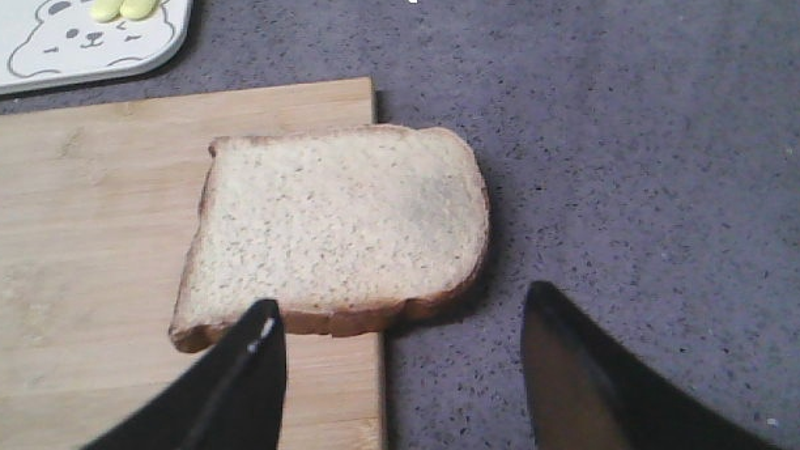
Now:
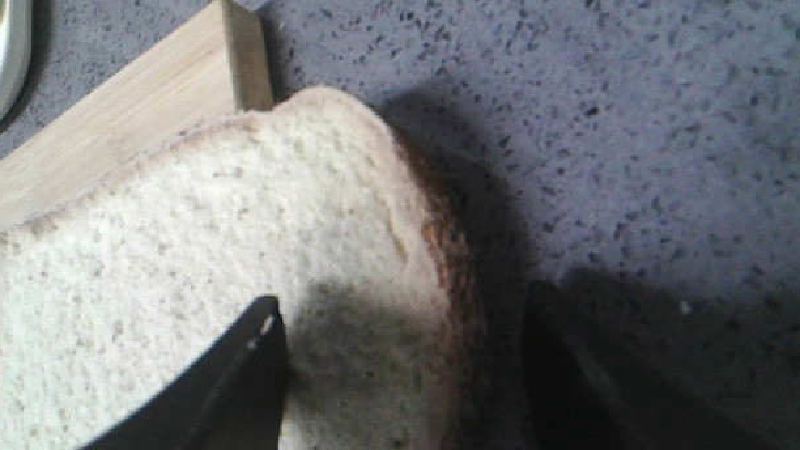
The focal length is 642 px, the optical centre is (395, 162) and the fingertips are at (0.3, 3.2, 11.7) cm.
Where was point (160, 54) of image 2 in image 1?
[319, 88]
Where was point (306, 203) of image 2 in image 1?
[427, 168]
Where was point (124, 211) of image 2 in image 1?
[322, 147]
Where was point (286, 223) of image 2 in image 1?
[416, 173]
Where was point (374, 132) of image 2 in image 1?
[465, 151]
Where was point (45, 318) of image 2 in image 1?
[257, 182]
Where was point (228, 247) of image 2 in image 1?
[384, 175]
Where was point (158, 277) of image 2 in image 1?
[341, 178]
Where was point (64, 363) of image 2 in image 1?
[271, 203]
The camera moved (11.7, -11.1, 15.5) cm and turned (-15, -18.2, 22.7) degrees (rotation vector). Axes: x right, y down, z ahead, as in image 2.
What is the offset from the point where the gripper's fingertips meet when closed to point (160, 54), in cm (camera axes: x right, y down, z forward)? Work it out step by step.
Match in image 1: (319, 88)
Lens distortion: small
With the camera's turn undone = (319, 88) rotated by (15, 18.2, -22.7) degrees = (463, -93)
Shift in x = 463 - 160 = 303 px
Pixels from centre = 463 - 395 = 68 px
Depth = (focal length × move right - pixels from centre × move ahead) / shift = (642 × 11.7 - 68 × 15.5) / 303 = (7511.4 - 1054) / 303 = 6457.4 / 303 = 21.3 cm
Right of the camera = (x - centre x) × depth / focal length = (160 - 395) × 21.3 / 642 = -7.8 cm
Down from the camera = (y - centre y) × depth / focal length = (54 - 162) × 21.3 / 642 = -3.6 cm
From the fingertips = (right, down, depth) - fingertips = (-7.8, -3.6, 21.3) - (0.3, 3.2, 11.7) = (-8.1, -6.8, 9.6) cm
Would closing now pinch that exact spot? no
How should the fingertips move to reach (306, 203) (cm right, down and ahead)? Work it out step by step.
Match in image 1: (427, 168)
Lens distortion: small
With the camera's turn undone = (427, 168) rotated by (15, 18.2, -22.7) degrees = (607, -64)
Shift in x = 607 - 306 = 301 px
Pixels from centre = 607 - 395 = 212 px
Depth = (focal length × move right - pixels from centre × move ahead) / shift = (642 × 11.7 - 212 × 15.5) / 301 = (7511.4 - 3286) / 301 = 4225.4 / 301 = 14.0 cm
Right of the camera = (x - centre x) × depth / focal length = (306 - 395) × 14.0 / 642 = -1.9 cm
Down from the camera = (y - centre y) × depth / focal length = (203 - 162) × 14.0 / 642 = 0.9 cm
From the fingertips = (right, down, depth) - fingertips = (-1.9, 0.9, 14.0) - (0.3, 3.2, 11.7) = (-2.2, -2.3, 2.3) cm
Would closing now pinch that exact spot? no
